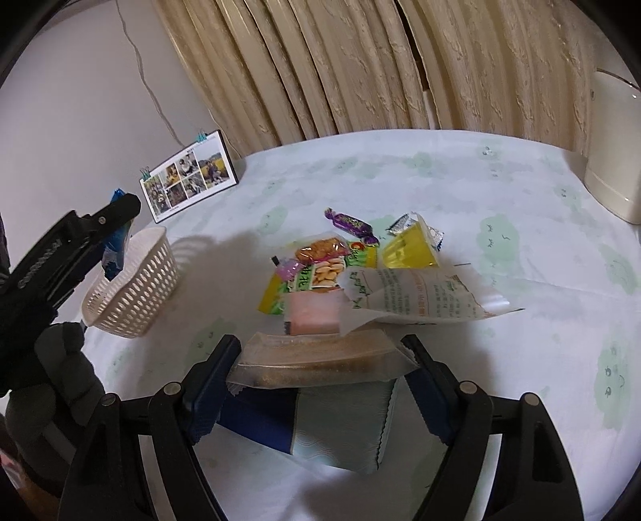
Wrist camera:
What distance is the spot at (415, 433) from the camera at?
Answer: 10.8 cm.
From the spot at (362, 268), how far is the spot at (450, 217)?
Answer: About 12.9 cm.
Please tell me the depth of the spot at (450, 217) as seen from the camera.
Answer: 22.0 cm or so.
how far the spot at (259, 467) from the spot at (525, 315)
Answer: It's about 20.6 cm.
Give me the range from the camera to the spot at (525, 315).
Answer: Roughly 12.6 cm from the viewpoint.
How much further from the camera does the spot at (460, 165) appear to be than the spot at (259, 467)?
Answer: Depth difference is 16.5 cm.
